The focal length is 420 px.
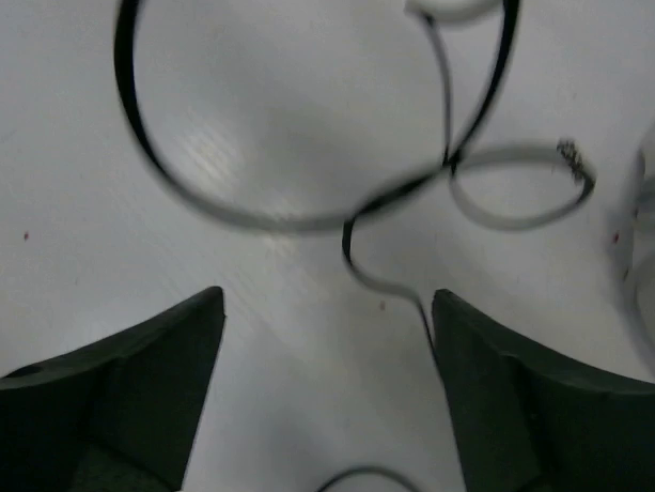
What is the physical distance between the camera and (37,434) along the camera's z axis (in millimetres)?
60

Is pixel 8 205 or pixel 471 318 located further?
pixel 8 205

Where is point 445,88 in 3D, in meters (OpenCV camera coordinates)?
(0.070, -0.094, 0.246)

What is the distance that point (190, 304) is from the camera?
0.125 m

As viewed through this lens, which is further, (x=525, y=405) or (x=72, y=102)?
(x=72, y=102)

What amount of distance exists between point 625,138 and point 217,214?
241 millimetres

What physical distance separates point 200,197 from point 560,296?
0.206 metres

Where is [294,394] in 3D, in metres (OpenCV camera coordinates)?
(-0.017, 0.077, 0.218)

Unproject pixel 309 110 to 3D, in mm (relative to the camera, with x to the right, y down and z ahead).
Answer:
(-11, -79, 245)

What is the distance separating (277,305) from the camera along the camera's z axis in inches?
8.90

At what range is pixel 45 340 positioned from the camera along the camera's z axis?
226 millimetres

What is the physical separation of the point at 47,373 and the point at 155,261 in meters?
0.164

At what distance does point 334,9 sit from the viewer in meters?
0.257

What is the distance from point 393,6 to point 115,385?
10.28 inches

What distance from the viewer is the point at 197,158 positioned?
0.792ft

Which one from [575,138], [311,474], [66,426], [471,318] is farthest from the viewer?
[575,138]

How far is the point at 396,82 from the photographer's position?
24.7cm

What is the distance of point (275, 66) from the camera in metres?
0.251

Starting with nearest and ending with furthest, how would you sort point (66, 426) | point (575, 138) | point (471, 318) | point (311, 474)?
1. point (66, 426)
2. point (471, 318)
3. point (311, 474)
4. point (575, 138)

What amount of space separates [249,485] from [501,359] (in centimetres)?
17.7

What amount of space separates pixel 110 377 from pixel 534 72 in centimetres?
26.9

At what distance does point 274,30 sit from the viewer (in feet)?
0.837

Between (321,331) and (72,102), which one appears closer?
(321,331)
